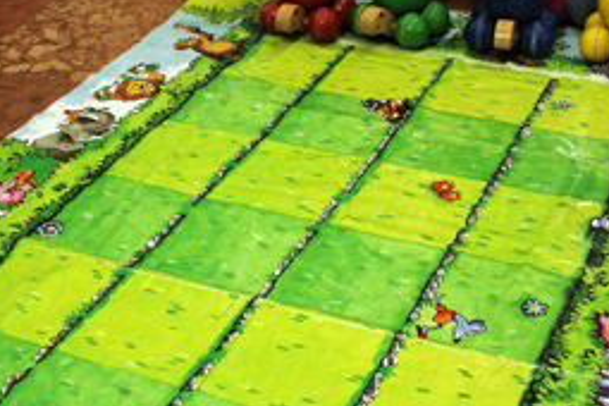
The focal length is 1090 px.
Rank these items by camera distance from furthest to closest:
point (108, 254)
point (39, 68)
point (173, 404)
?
point (39, 68) → point (108, 254) → point (173, 404)

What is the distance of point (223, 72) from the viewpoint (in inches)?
163

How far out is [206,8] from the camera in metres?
4.63

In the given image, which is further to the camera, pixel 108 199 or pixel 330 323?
pixel 108 199

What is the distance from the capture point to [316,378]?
8.97ft

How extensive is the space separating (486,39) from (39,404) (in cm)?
229

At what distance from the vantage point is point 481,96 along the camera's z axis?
394 centimetres

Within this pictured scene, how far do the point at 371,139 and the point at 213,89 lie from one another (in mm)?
682

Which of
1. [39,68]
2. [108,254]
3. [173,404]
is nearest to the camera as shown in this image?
[173,404]

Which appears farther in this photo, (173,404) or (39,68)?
(39,68)

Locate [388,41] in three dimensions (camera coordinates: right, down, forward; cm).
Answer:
(34, -65, 438)

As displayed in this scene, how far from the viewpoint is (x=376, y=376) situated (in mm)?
2735

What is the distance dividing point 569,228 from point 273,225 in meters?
0.88

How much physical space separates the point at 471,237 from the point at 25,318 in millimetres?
1283

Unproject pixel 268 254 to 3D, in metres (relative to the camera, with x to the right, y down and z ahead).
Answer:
(-0.10, 0.15, 3.16)

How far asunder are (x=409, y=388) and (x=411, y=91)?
1.56 meters

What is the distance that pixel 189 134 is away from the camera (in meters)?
3.75

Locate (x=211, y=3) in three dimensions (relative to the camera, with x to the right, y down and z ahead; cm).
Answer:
(-40, -86, 466)

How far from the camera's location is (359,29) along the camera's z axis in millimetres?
4317

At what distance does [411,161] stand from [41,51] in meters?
1.67

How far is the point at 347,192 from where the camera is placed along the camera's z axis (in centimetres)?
342

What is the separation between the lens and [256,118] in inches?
151

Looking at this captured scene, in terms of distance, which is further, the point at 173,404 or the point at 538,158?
the point at 538,158
